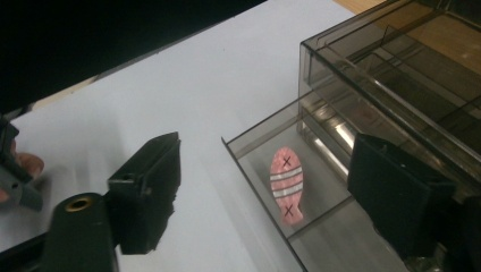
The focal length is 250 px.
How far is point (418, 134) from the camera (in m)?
0.11
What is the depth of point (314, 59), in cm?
15.3
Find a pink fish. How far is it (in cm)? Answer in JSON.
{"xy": [286, 169], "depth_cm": 18.1}
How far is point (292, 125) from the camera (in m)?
0.20
